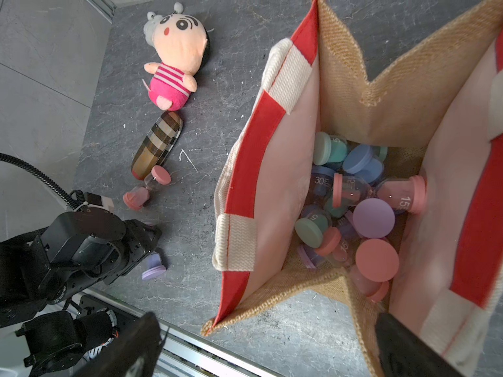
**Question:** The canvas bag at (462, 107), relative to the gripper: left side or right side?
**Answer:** right

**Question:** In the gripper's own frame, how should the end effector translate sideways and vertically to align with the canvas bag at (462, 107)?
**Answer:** 149 mm right / 69 mm up

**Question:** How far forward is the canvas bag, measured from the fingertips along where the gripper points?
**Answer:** about 123 mm

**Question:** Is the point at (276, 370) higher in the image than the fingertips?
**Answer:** no

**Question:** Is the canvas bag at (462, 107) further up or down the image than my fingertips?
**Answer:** up

